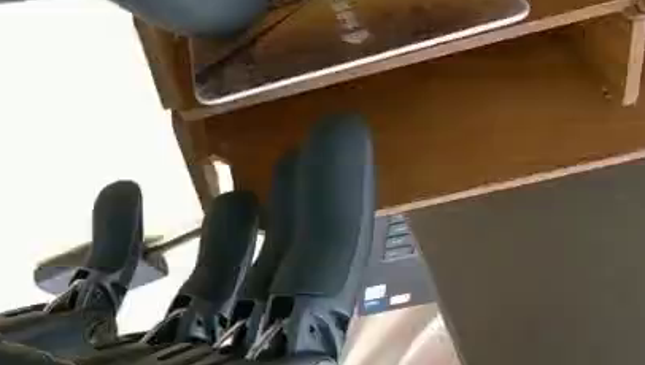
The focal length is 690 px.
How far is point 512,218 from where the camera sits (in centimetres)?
33.1

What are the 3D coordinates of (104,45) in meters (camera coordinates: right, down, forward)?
(-0.089, -0.056, 0.276)

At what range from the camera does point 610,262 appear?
31.1 centimetres

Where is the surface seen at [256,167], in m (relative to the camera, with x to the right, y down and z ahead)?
(-0.017, -0.004, 0.175)

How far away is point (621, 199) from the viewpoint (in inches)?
13.27

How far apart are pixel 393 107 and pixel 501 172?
1.29 inches

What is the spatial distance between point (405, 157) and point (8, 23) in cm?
16.9

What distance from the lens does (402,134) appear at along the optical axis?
0.177 metres

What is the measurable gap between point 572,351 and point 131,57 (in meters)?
0.218

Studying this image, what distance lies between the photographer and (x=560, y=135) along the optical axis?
0.572ft

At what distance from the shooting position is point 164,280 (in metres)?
0.478

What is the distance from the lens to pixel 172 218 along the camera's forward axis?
0.410 metres

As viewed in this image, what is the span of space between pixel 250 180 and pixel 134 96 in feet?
0.507

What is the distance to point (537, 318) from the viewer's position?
0.293m

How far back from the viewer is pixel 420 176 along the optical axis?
170 mm

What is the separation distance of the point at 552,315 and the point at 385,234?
174mm

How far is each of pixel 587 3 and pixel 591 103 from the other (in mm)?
29

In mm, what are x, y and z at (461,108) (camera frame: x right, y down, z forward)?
(35, -19, 181)
